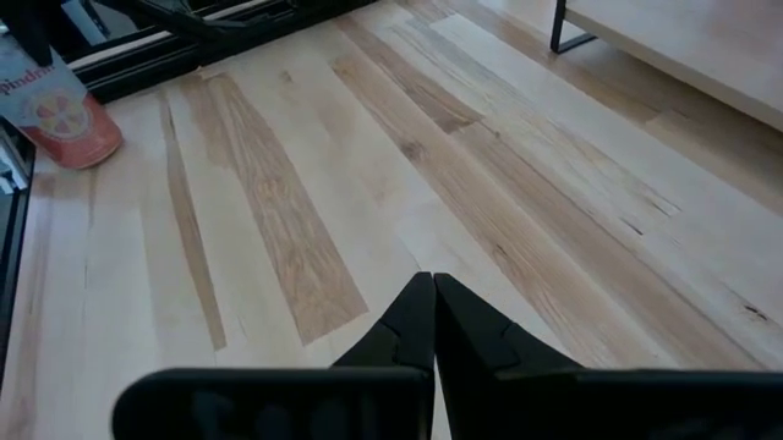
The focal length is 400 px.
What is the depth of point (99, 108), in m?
0.383
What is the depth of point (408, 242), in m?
0.285
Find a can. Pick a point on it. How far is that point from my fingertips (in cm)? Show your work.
Where the fingertips would meet: at (434, 289), depth: about 10.9 cm
Can: at (50, 108), depth: about 34.1 cm
Ahead = object depth - fingertip depth = 34.1 - 10.9 = 23.2 cm
Right of the fingertips: about -31.0 cm
Down from the fingertips: about -11.8 cm
Straight-line distance = sqrt(ahead^2 + right^2 + down^2) = sqrt(23.2^2 + (-31.0)^2 + (-11.8)^2) = 40.5 cm
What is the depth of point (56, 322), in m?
0.285
